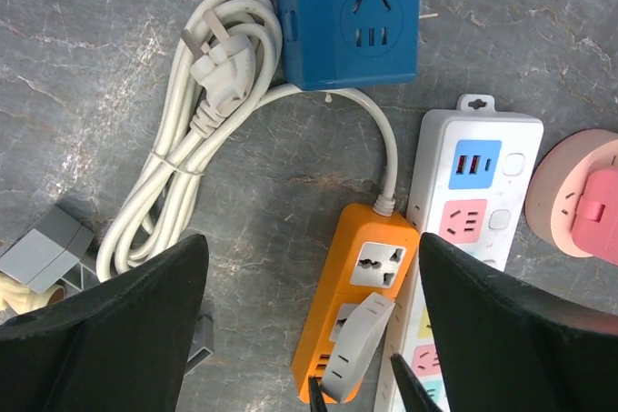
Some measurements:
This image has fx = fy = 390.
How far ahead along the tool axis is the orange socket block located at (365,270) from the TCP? Looks like 0.050 m.
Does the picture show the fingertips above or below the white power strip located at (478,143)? The fingertips appear below the white power strip located at (478,143) in the picture.
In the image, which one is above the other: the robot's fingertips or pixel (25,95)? In the image, pixel (25,95) is above the robot's fingertips.
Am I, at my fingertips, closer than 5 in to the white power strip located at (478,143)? No
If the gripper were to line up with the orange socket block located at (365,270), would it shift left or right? Right for the orange socket block located at (365,270).
